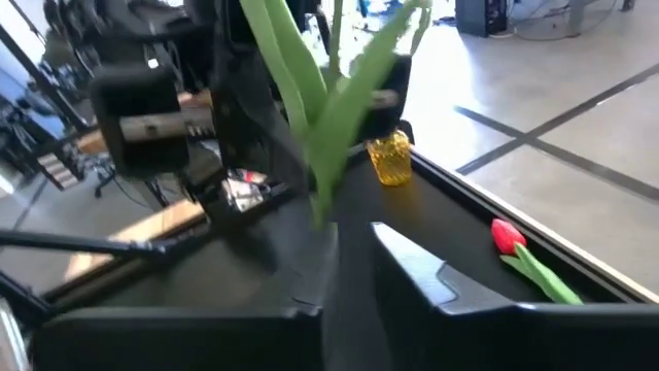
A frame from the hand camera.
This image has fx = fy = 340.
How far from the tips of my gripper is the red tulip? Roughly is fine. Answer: 15 in
